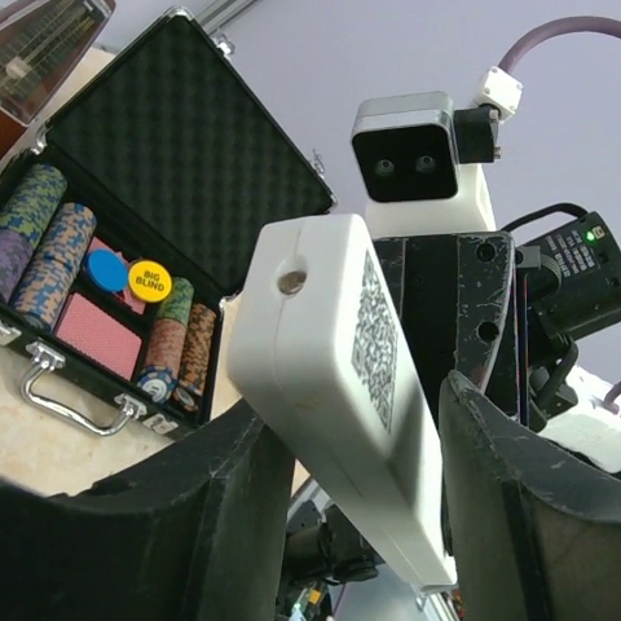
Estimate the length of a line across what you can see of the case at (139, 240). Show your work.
Real size ≈ 29.2 cm
Endpoints: (40, 137), (221, 324)
Size in pixels = √((221 - 40)² + (324 - 137)²) = 260 px
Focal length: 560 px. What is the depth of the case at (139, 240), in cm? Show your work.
Distance from the camera = focal length × real size / size in pixels = 560 × 29.2 / 260 = 62.9 cm
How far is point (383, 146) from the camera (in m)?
0.23
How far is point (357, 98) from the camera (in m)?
0.88
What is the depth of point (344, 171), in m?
0.91
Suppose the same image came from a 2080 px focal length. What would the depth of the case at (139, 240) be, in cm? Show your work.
Distance from the camera = focal length × real size / size in pixels = 2080 × 29.2 / 260 = 233.6 cm
